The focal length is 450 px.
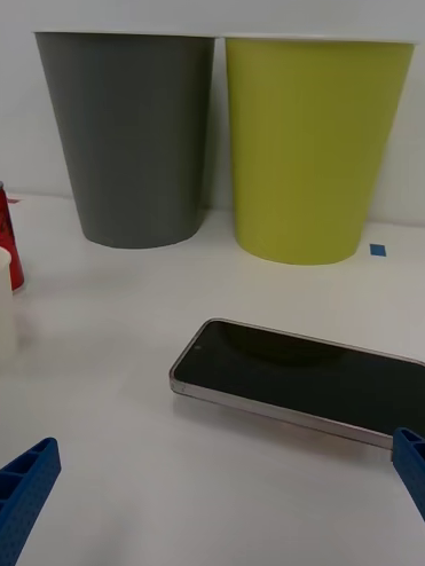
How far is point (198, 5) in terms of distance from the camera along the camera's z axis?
58.1cm

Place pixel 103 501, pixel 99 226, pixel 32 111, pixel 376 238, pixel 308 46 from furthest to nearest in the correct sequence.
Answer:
pixel 32 111, pixel 376 238, pixel 99 226, pixel 308 46, pixel 103 501

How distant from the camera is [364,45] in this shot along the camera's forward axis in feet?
1.331

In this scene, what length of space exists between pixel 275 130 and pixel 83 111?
0.200m

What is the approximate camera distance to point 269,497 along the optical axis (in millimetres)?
245

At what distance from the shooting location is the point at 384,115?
46.1 cm

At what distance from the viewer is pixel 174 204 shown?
55.3 cm

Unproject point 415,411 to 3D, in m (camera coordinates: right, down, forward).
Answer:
(0.119, 0.075, 0.254)

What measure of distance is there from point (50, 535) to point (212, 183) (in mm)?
547

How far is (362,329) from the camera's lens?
1.327 ft

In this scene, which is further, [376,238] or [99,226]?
[376,238]

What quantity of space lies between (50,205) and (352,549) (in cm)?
63.7

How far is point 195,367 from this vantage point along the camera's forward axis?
0.947 feet

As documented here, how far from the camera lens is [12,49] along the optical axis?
0.655 meters

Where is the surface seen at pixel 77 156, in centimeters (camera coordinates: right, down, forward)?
(-15.1, -14.1, 51.9)

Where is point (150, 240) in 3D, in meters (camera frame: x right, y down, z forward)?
(-0.075, -0.052, 0.558)

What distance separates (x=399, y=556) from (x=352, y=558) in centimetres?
2.5

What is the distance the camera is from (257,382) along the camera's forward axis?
0.277 meters

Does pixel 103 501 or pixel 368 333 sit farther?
pixel 368 333

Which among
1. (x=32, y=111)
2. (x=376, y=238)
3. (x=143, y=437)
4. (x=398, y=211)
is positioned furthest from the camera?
(x=32, y=111)

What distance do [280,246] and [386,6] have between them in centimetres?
30.9

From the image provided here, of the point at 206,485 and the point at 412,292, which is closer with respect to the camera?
the point at 206,485
